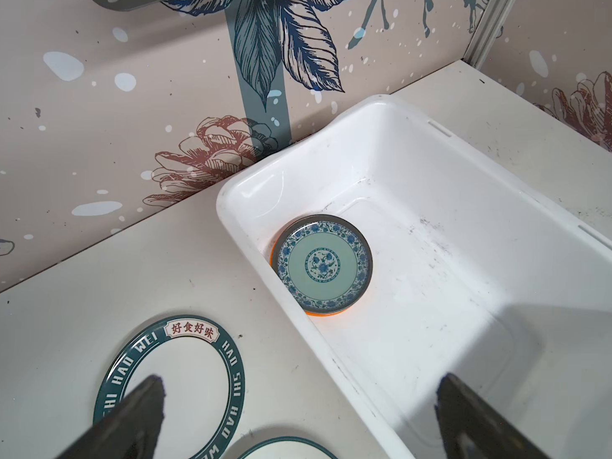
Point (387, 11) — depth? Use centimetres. 52.6
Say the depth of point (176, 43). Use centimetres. 36.0
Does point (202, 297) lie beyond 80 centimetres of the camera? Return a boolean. False
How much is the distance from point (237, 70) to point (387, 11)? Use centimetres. 31.5
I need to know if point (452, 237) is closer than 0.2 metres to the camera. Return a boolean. False
